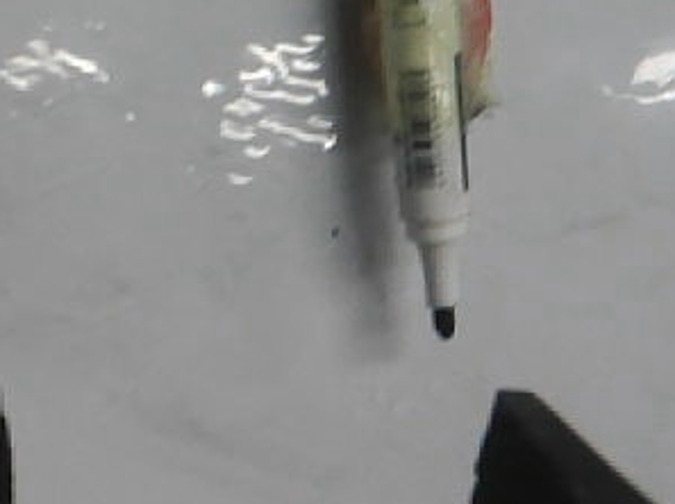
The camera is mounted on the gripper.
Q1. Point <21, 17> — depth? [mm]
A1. 207 mm

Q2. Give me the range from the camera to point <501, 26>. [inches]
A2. 9.6 in

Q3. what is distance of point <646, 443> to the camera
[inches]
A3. 11.1 in

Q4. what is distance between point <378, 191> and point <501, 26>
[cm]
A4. 4.5 cm

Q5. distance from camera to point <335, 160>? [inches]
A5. 9.3 in

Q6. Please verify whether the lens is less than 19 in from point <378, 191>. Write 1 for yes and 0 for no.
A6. 1

